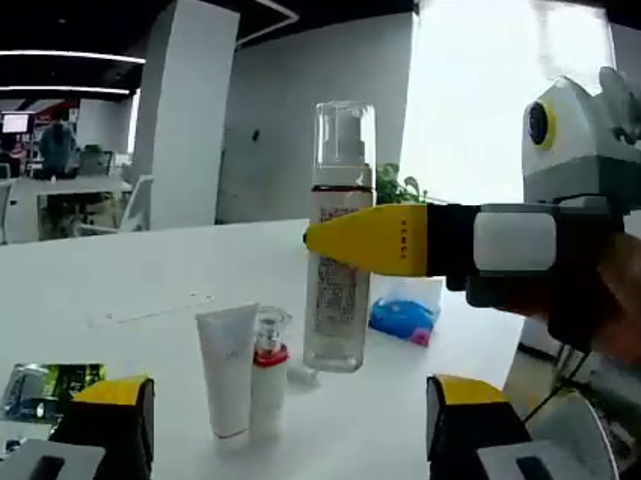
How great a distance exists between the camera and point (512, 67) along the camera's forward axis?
1.858 m

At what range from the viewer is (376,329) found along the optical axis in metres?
0.635

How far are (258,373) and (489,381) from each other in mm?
431

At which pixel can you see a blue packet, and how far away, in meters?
(404,317), 0.601 meters

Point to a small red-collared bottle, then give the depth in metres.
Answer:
[270,379], 0.301 metres

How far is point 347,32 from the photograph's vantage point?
8.884 ft

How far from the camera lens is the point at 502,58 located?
1886mm

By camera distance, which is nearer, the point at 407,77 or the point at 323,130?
the point at 323,130

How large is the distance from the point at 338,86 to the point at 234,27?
4.140 ft

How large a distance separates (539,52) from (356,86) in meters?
1.711

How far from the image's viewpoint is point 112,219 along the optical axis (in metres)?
3.009

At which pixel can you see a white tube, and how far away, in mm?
[228, 369], 265 mm

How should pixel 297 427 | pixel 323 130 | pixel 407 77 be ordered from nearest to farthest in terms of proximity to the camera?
pixel 323 130 → pixel 297 427 → pixel 407 77

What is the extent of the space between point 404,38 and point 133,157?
293.1 cm

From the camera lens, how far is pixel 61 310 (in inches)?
18.35

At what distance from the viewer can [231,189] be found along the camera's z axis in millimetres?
3984

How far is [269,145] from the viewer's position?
3.489 metres

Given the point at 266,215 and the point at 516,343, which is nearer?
the point at 516,343

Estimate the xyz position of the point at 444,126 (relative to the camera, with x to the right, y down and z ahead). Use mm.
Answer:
(1007, -901, 2315)

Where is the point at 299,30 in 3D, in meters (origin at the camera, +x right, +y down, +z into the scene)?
(-0.193, -2.375, 3.072)

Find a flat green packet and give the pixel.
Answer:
[50,390]
